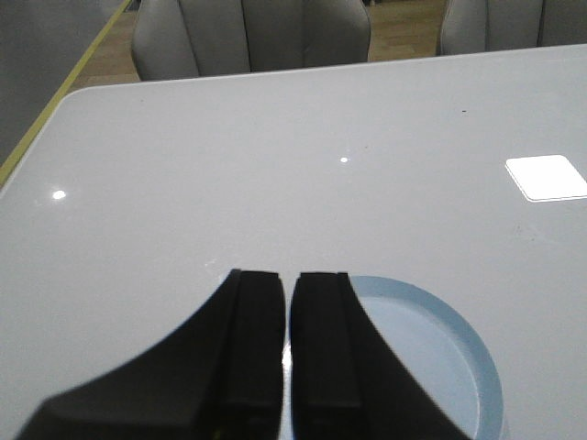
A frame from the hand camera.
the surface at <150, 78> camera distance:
0.921m.
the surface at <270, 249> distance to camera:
0.475m.
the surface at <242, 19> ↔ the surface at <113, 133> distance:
0.479m.
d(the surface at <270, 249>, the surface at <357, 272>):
0.095m.
